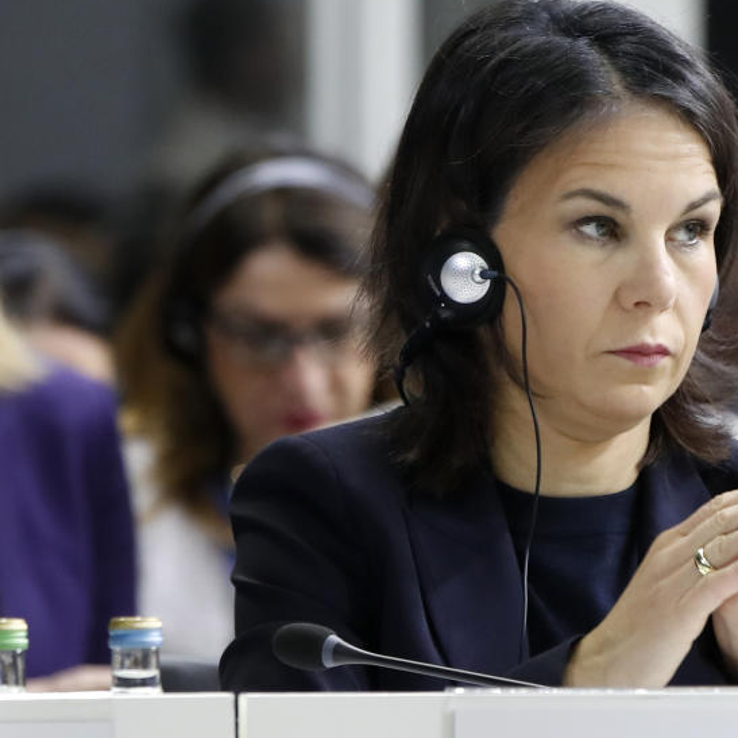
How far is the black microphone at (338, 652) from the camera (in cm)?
526.8
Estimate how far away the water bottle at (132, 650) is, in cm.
526.1
